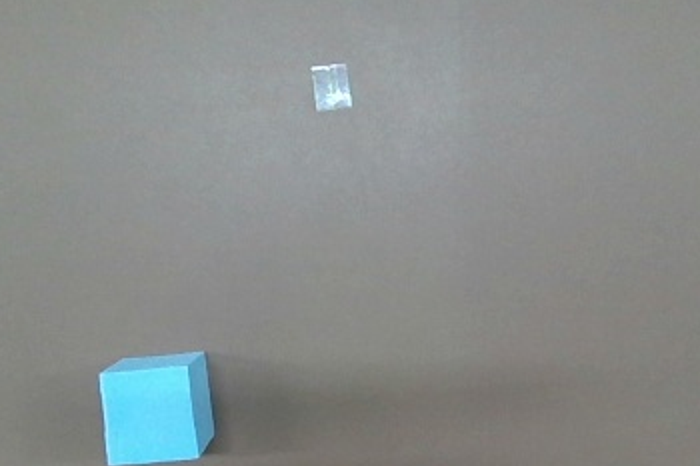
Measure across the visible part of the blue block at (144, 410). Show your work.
Actual size: about 7.2 cm
Endpoints: (102, 414), (211, 404)
Size in pixels = sqrt((211 - 102)^2 + (414 - 404)^2) = 109 px
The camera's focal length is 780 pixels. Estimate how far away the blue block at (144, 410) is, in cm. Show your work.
Distance = focal length * actual size / size in pixels = 780 * 7.2 / 109 = 51.5 cm
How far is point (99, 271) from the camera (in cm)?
53.9
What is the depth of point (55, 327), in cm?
54.4
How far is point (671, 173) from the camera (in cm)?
53.6
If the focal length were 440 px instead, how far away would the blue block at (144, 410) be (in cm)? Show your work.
Distance = focal length * actual size / size in pixels = 440 * 7.2 / 109 = 29.1 cm
